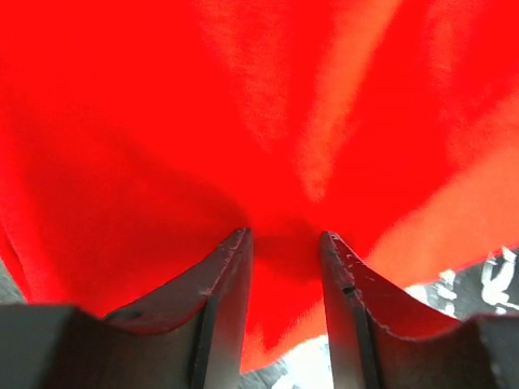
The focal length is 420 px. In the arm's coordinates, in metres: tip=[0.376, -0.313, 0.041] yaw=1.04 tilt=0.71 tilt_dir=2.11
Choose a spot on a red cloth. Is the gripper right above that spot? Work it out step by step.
Red cloth: pixel (412, 92)
Going straight down, the gripper lands at: (280, 240)
Error right in the picture ≈ 0.049 m
Error up in the picture ≈ 0.053 m
Picture right, in the arm's axes = (cos(yaw), sin(yaw)) = (cos(1.04), sin(1.04)) = (0.506, 0.862)
Picture up, in the arm's axes = (-sin(yaw), cos(yaw)) = (-0.862, 0.506)
Move = error right × picture right + error up × picture up = 0.049 × (0.506, 0.862) + 0.053 × (-0.862, 0.506) = (-0.021, 0.069) m
Target = tip + move = (0.376, -0.313) + (-0.021, 0.069) = (0.355, -0.244) m
Length of the move = √((-0.021)² + 0.069²) = 0.072 m
Lined up (within 0.02 m)? 0.072 ≥ 0.02, so no
